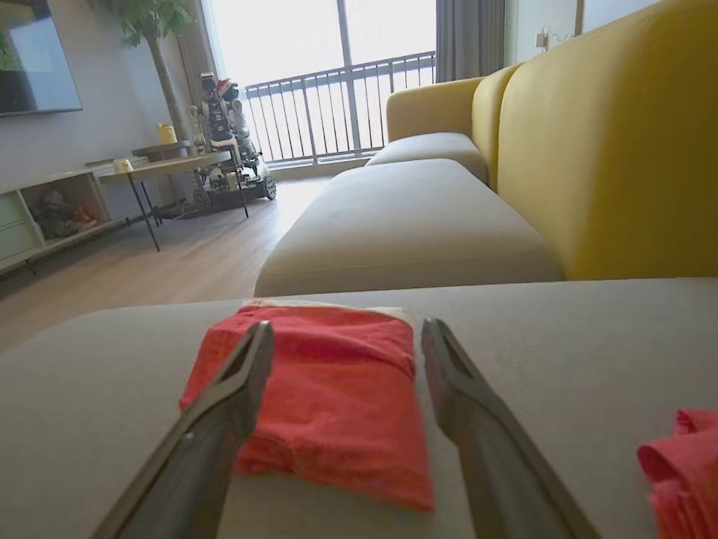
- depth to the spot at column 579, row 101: 0.63 m
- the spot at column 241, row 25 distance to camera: 3.88 m
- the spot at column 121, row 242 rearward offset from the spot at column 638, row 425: 2.25 m
